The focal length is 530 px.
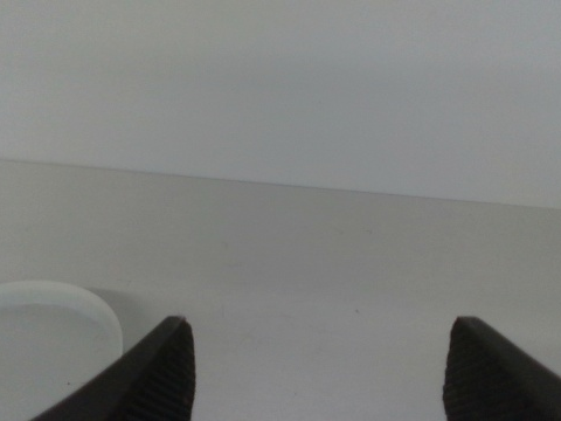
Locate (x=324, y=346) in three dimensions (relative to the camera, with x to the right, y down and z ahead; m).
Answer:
(0.037, 0.116, 0.449)

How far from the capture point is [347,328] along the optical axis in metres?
0.466

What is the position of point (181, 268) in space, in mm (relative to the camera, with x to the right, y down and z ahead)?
(-100, 59, 536)

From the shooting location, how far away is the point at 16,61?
2.119 ft

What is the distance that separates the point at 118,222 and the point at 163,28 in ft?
0.734

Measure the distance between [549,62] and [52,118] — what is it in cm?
58.5

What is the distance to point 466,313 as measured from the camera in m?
0.481

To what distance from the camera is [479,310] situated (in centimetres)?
48.4

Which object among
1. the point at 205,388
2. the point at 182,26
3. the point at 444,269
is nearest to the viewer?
the point at 205,388

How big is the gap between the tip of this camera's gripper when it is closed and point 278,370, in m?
0.324

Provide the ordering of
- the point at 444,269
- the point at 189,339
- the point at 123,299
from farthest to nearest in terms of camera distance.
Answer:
the point at 444,269
the point at 123,299
the point at 189,339

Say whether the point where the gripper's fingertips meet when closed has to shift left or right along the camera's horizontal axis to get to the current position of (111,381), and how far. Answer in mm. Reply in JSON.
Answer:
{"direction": "left", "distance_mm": 36}

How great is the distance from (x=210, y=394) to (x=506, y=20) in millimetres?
454

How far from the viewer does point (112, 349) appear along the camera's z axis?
442 millimetres

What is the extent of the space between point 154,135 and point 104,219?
0.418ft

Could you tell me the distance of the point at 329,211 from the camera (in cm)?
62.7

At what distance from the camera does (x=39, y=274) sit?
53.0cm

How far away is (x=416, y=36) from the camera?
555 millimetres

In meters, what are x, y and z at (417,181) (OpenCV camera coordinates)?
(0.166, -0.035, 0.638)

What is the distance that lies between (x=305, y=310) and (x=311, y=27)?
30.0 cm

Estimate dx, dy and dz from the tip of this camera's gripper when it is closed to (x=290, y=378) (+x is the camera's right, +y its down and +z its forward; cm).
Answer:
(-0.1, 10.1, 30.2)

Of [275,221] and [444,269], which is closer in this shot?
[444,269]

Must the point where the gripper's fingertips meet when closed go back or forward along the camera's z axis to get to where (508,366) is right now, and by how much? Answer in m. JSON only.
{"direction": "back", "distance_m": 0.028}

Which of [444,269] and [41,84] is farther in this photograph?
[41,84]

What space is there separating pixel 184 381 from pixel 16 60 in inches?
25.73

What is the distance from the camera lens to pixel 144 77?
629mm

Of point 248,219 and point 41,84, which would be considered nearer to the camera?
point 248,219
